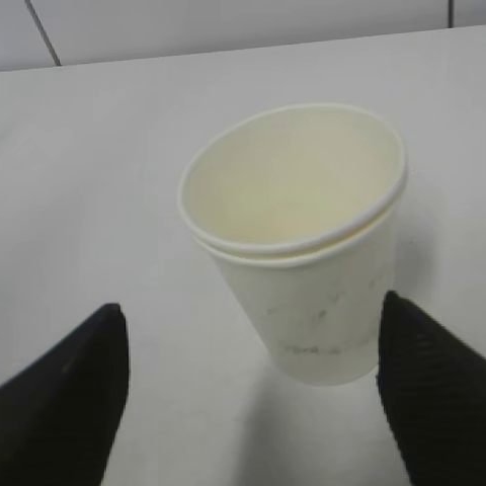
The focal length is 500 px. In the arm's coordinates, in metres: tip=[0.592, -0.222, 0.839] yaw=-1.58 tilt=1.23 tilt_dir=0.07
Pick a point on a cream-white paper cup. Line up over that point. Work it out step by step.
Cream-white paper cup: pixel (301, 244)
Spot straight below the gripper: (299, 458)
Gap right in the picture ≈ 0.015 m
Gap up in the picture ≈ 0.022 m
Picture right, in the arm's axes = (cos(yaw), sin(yaw)) = (cos(-1.58), sin(-1.58)) = (-0.009, -1.000)
Picture up, in the arm's axes = (-sin(yaw), cos(yaw)) = (1.000, -0.009)
Move = gap right · picture right + gap up · picture up = 0.015 · (-0.009, -1.000) + 0.022 · (1.000, -0.009) = (0.022, -0.015) m
Goal = tip + move = (0.592, -0.222) + (0.022, -0.015) = (0.614, -0.237) m
Distance to move = √(0.022² + (-0.015)²) = 0.027 m
Lined up already (within 0.02 m)? 0.027 ≥ 0.02, so no
